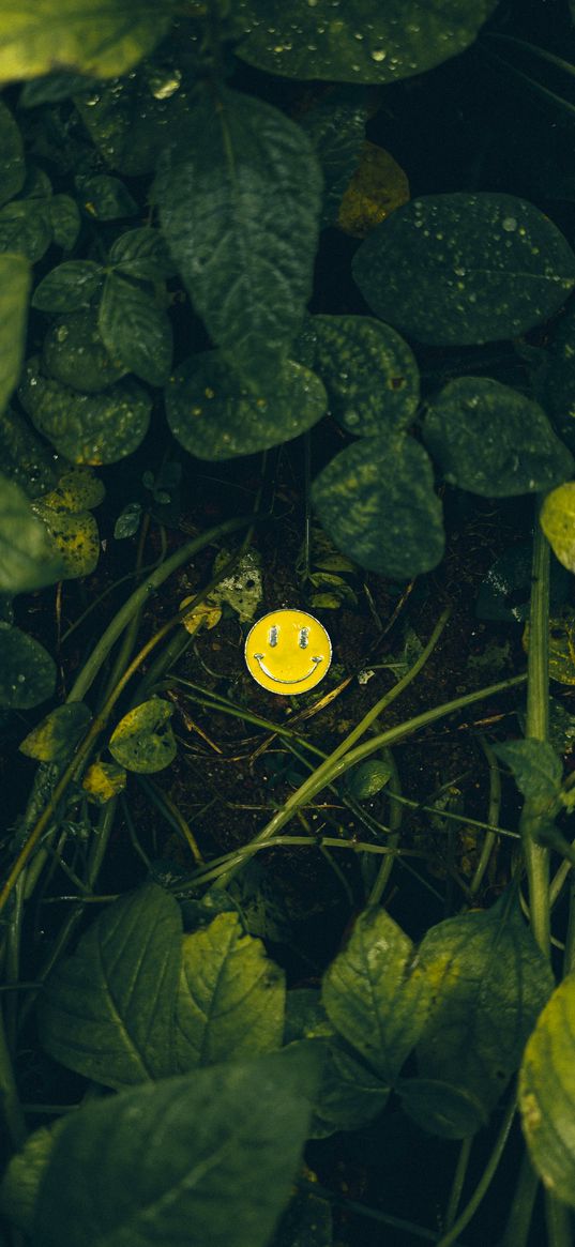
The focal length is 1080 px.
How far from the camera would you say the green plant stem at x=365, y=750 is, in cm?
33.0

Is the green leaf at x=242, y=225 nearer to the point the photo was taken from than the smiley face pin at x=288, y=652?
Yep.

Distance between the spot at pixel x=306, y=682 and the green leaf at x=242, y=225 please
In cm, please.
14.4

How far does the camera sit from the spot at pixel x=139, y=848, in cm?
33.5

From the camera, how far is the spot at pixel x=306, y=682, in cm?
33.6

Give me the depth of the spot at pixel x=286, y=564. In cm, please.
34.8

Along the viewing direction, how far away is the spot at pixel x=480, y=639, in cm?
34.9

